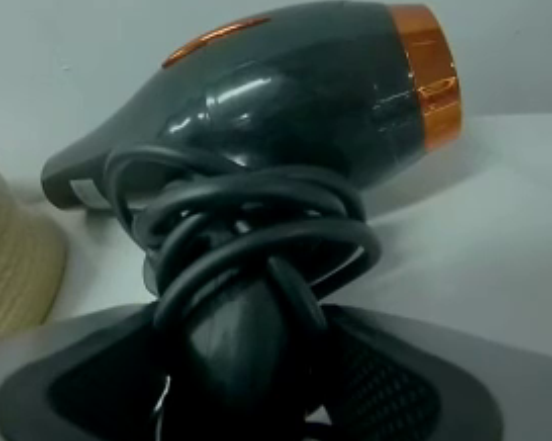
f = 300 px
Checking: how far is point 51,83 from point 425,3, in cm? Return JSON.
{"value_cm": 24.3}
Is it the case that point 294,152 lies farther from the camera than point 11,49? Return JSON.
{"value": false}
I'd like to know the distance between point 385,263 and point 411,288. (in cm) Return JSON.
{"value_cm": 1.6}
Please compute the straight-line distance between point 11,49 and point 294,152. (in cm) Return JSON.
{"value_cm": 18.6}
How far into the scene is point 411,288, counting from the camera, in cm? Return JSON.
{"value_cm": 12.5}
Under 30 cm from the camera, point 385,263? Return JSON.
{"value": true}
Estimate the distance between the camera and point 425,3. (in cm) Return JSON.
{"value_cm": 15.1}
Please tell me the depth of point 51,83 as seen from the camera. (in cm) Return JSON.
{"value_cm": 15.1}
